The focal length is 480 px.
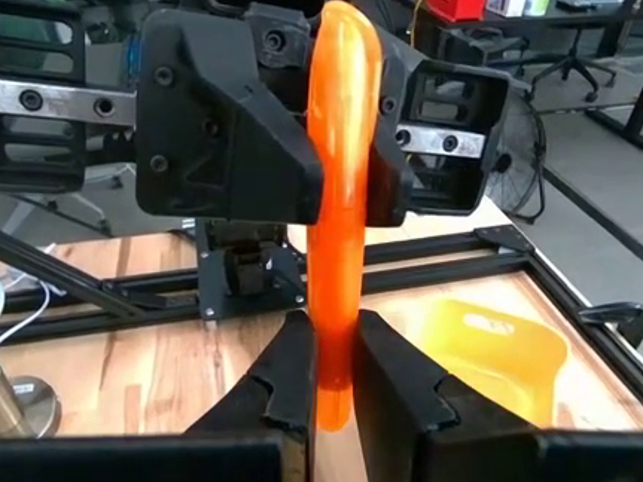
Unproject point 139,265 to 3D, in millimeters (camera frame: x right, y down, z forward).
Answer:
(-249, 33, 641)

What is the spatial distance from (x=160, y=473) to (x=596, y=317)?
2.025 ft

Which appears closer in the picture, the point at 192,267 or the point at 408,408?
the point at 408,408

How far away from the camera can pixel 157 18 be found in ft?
0.404

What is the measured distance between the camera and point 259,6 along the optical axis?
0.161 meters

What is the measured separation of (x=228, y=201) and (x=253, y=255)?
44.3 cm

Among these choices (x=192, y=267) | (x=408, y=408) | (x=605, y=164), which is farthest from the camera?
(x=605, y=164)

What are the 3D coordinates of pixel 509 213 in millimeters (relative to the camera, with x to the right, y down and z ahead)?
(847, -124, 2242)

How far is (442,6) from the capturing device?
205.7 centimetres

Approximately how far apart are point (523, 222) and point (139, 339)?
2.061 meters

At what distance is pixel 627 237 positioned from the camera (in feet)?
7.212

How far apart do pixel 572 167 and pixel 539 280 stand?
238.5 centimetres

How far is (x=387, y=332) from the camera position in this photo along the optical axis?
93 mm

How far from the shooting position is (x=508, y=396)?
0.492m

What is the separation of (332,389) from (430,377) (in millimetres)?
30

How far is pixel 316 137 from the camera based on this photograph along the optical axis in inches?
3.65

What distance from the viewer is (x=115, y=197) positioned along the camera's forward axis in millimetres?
2145

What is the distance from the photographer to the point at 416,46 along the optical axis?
2.387 metres

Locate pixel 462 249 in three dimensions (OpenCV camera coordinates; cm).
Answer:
(19.4, 1.2, 68.4)

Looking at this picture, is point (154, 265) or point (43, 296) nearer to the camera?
point (43, 296)

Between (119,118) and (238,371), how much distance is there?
0.409 metres

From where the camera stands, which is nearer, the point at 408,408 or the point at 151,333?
the point at 408,408

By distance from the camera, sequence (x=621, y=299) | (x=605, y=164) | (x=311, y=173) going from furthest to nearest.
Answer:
(x=605, y=164), (x=621, y=299), (x=311, y=173)
